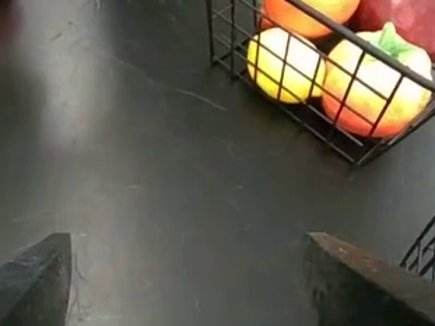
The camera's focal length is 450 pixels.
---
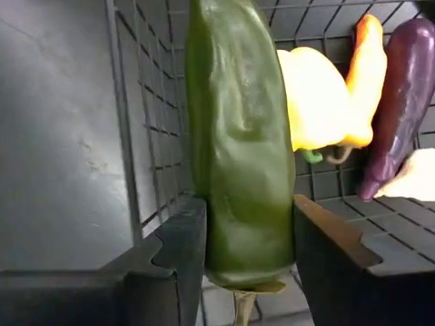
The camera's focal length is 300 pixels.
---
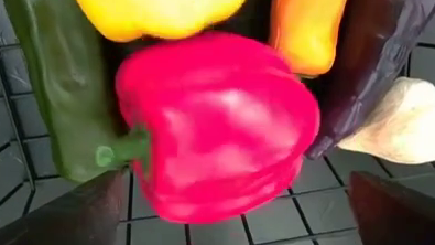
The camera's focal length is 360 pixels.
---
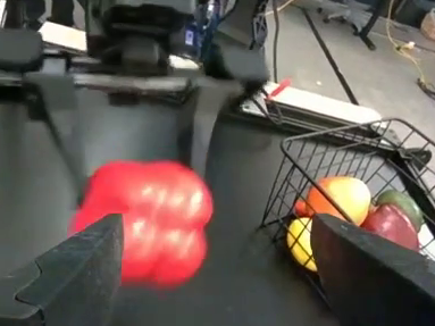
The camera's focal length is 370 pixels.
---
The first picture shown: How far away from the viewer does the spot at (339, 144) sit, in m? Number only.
0.384
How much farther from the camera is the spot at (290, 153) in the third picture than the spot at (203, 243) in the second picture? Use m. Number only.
0.047
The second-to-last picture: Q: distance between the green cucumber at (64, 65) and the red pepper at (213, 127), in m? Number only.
0.075
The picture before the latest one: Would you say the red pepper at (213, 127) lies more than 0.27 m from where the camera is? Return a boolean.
False
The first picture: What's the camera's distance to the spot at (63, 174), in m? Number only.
0.346
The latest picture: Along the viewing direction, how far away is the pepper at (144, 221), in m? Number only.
0.184
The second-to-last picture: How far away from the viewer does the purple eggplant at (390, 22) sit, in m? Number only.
0.166
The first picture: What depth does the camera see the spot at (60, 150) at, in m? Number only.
0.358
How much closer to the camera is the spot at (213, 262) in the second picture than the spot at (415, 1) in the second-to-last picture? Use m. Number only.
0.063
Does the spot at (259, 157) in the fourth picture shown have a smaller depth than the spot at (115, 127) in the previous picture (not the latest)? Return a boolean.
False
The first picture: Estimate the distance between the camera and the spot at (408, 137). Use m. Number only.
0.396
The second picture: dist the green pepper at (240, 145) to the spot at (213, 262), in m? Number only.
0.040
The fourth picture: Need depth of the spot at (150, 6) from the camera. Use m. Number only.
0.195
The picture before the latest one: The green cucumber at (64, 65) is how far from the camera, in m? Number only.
0.155
